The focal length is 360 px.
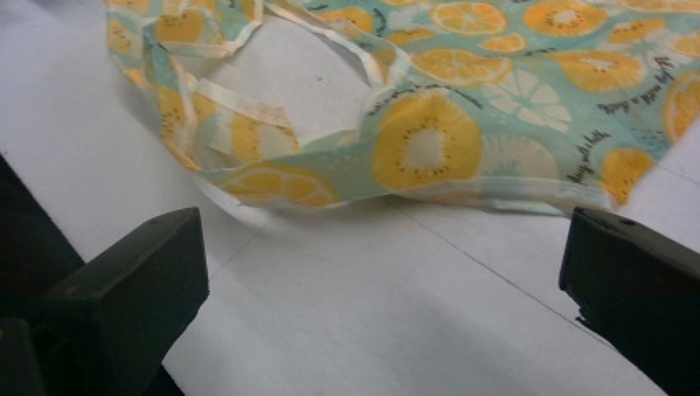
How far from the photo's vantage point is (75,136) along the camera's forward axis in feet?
0.68

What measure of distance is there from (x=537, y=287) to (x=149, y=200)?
0.18 meters

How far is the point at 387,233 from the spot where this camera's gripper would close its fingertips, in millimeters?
46

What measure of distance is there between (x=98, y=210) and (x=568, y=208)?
0.718 feet

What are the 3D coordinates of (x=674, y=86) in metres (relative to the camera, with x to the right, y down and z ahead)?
(0.158, -0.054, 0.173)

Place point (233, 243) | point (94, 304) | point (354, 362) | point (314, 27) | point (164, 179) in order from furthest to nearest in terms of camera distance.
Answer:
point (314, 27)
point (164, 179)
point (233, 243)
point (354, 362)
point (94, 304)

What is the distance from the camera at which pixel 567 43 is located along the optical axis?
0.21 m

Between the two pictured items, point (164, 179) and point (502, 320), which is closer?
point (502, 320)

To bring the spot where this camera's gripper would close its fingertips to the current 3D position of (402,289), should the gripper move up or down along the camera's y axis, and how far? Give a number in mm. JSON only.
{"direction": "down", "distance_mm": 30}

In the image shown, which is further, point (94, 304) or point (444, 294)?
point (444, 294)

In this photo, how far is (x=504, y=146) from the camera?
14.5cm

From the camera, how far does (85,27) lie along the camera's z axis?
27.2cm

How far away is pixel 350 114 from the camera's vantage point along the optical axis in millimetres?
197

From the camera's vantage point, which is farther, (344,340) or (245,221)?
(245,221)

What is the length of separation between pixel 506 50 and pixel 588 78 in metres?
0.05

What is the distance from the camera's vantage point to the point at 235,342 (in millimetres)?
137

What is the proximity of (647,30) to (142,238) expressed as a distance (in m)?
0.26

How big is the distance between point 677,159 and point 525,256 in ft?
0.30

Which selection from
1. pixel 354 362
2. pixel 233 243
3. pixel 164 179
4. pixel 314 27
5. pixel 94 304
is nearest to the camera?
pixel 94 304

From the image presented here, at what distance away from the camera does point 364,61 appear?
0.692 feet

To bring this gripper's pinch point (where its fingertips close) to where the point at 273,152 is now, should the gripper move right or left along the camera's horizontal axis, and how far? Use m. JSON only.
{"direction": "left", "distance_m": 0.039}

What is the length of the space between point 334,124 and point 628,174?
138mm

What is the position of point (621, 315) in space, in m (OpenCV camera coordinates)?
(0.056, 0.024, 0.073)

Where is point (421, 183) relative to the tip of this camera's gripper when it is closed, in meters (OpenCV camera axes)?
(0.020, -0.012, 0.030)

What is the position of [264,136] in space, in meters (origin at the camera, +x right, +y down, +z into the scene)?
(-0.033, -0.024, 0.142)

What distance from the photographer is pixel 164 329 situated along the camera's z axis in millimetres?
71

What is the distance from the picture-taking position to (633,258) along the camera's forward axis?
6.9 centimetres
